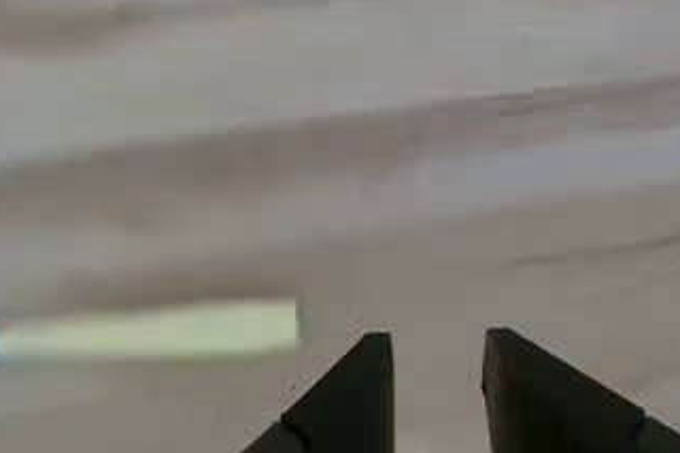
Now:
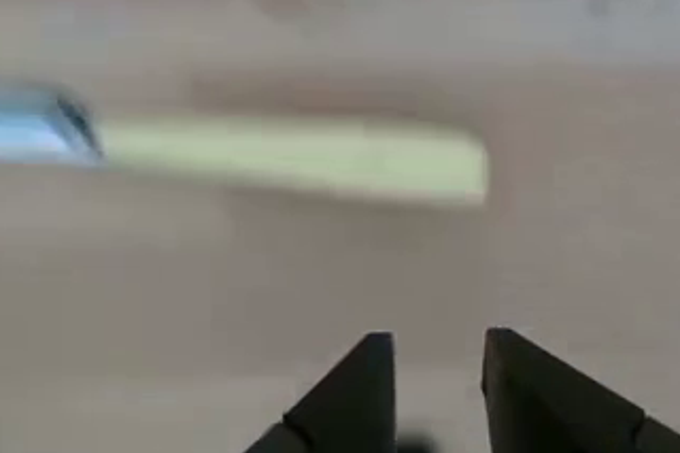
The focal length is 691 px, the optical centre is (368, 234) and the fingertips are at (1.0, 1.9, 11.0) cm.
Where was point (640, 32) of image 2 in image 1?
[393, 205]
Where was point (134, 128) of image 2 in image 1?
[27, 330]
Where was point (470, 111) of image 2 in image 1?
[284, 279]
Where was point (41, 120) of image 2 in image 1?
out of view
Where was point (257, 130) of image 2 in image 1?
[123, 317]
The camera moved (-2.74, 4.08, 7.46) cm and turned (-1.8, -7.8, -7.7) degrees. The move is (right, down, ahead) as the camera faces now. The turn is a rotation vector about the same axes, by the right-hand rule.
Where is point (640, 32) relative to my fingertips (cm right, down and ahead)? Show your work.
In image 1: (393, 205)
Lens distortion: small
With the camera's turn undone = (393, 205) rotated by (1.8, 7.8, 7.7) degrees = (493, 193)
Parallax in y = 193 - 32 = 161 px
Pixels from centre = 193 - 234 = -41 px
Depth = (focal length * move down - pixels from centre * move ahead) / parallax = (691 * 4.08 - (-41) * 7.46) / 161 = (2819.28 - (-305.86)) / 161 = 3125.14 / 161 = 19.4 cm
Right of the camera = (x - centre x) * depth / focal length = (640 - 368) * 19.4 / 691 = 7.6 cm
Down from the camera = (y - centre y) * depth / focal length = (32 - 234) * 19.4 / 691 = -5.7 cm
Offset = (right, down, depth) - fingertips = (7.6, -5.7, 19.4) - (1.0, 1.9, 11.0) = (6.6, -7.6, 8.4) cm
Between the fingers? no
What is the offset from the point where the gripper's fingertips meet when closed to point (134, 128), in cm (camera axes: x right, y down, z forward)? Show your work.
In image 1: (27, 330)
Lens distortion: small
With the camera's turn undone = (27, 330) rotated by (1.8, 7.8, 7.7) degrees = (130, 266)
Parallax in y = 266 - 128 = 138 px
Pixels from centre = 266 - 234 = 32 px
Depth = (focal length * move down - pixels from centre * move ahead) / parallax = (691 * 4.08 - 32 * 7.46) / 138 = (2819.28 - 238.72) / 138 = 2580.56 / 138 = 18.7 cm
Right of the camera = (x - centre x) * depth / focal length = (134 - 368) * 18.7 / 691 = -6.3 cm
Down from the camera = (y - centre y) * depth / focal length = (128 - 234) * 18.7 / 691 = -2.9 cm
Offset = (right, down, depth) - fingertips = (-6.3, -2.9, 18.7) - (1.0, 1.9, 11.0) = (-7.3, -4.8, 7.7) cm
Between the fingers? no
